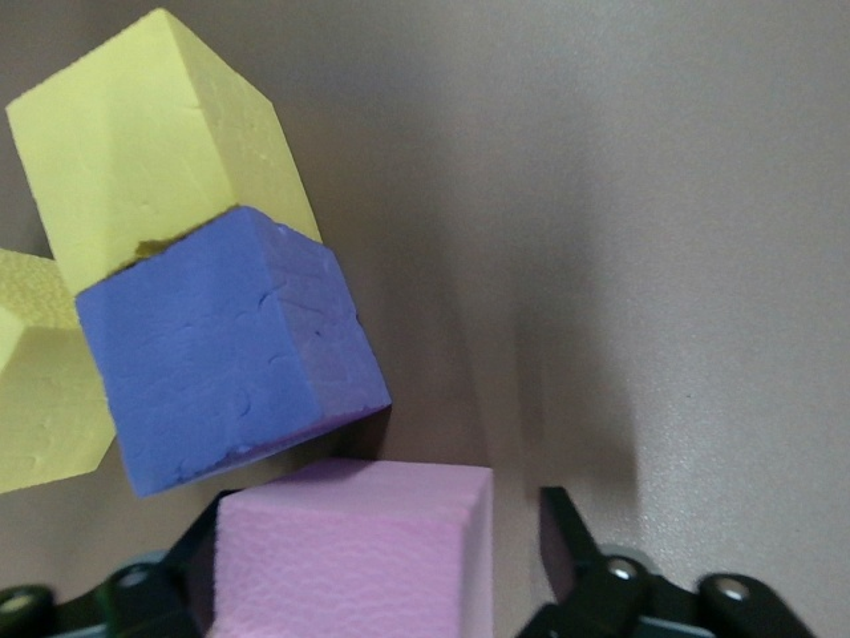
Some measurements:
**For the pink cube, what's the left/right correction for the gripper? Report lengths in cm.**
0.7cm to the left, approximately.

